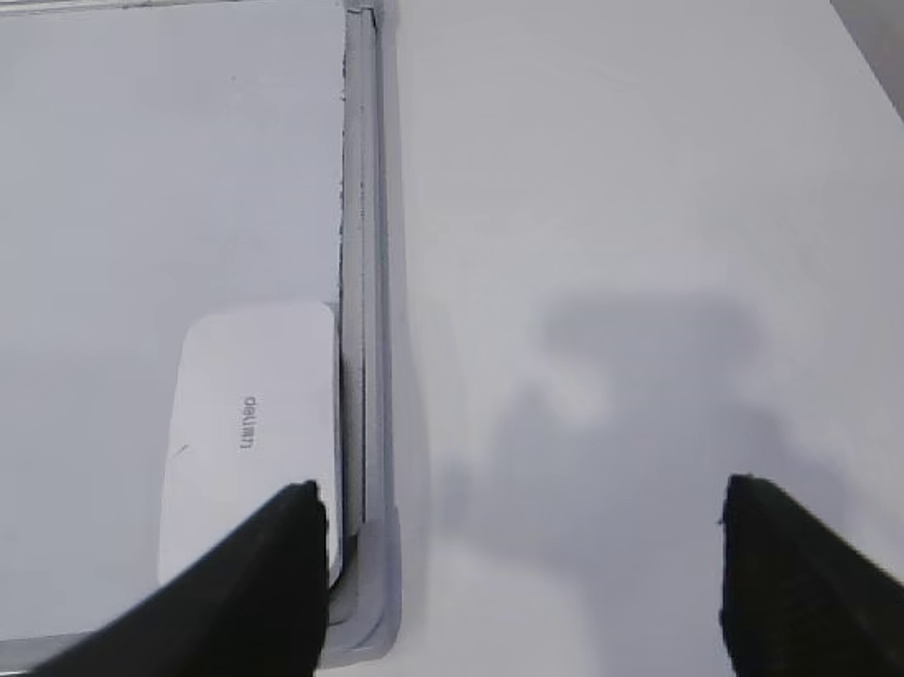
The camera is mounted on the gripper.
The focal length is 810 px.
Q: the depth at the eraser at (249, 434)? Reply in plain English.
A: In this image, the depth of the eraser at (249, 434) is roughly 12.0 in.
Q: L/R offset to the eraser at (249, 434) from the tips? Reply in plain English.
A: Relative to the jaws, the side-to-side position of the eraser at (249, 434) is 3.9 in left.
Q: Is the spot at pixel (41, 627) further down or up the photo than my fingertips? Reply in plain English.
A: The spot at pixel (41, 627) is further down in the photo.
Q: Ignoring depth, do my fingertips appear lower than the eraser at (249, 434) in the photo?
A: Yes.
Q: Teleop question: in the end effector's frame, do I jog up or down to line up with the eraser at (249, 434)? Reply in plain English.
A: For pointing at the eraser at (249, 434), the required vertical shift in the end effector's frame is down.
